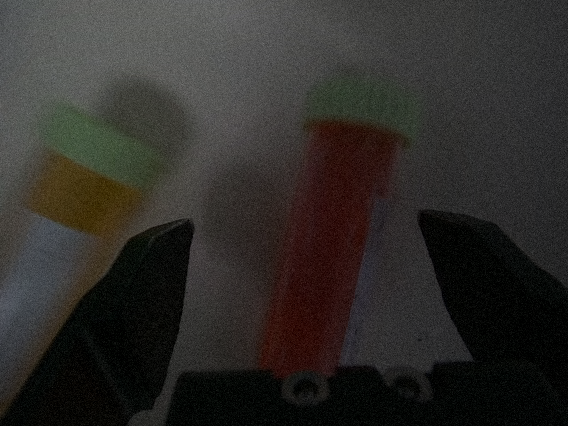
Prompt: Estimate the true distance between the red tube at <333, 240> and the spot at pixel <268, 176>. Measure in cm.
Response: 3.3

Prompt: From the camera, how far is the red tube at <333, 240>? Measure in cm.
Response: 9.8

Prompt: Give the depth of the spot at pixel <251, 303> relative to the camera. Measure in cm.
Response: 11.7

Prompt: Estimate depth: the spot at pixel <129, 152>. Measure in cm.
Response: 10.2

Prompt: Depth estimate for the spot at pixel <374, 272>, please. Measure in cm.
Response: 11.0

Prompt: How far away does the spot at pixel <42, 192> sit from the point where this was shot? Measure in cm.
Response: 10.1

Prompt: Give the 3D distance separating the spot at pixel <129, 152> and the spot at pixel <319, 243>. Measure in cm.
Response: 6.1

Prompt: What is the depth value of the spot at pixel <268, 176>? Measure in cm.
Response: 11.7

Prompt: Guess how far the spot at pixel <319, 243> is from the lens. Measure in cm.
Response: 9.9

